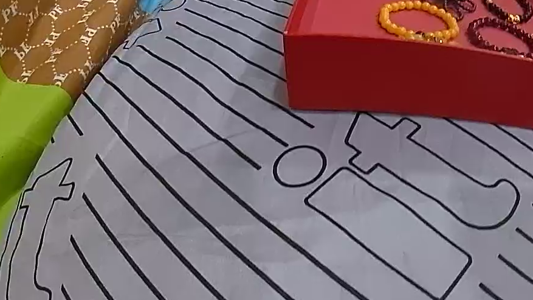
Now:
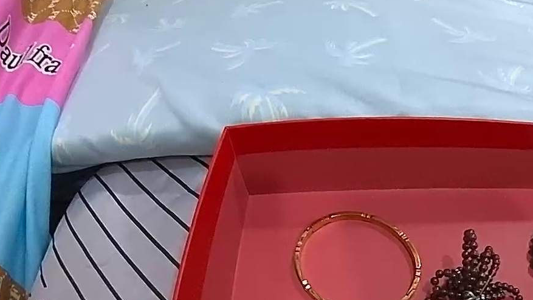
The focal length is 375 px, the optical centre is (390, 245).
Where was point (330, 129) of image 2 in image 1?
out of view
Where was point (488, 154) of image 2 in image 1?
out of view
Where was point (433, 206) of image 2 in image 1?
out of view
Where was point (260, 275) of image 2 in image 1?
out of view
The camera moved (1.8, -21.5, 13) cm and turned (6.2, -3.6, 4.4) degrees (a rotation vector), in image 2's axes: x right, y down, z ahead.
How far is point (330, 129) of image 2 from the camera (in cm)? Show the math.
Match in image 1: out of view, so can't triangulate
Depth ≈ 16.9 cm
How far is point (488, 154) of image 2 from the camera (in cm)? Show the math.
Match in image 1: out of view, so can't triangulate
Depth ≈ 18.9 cm
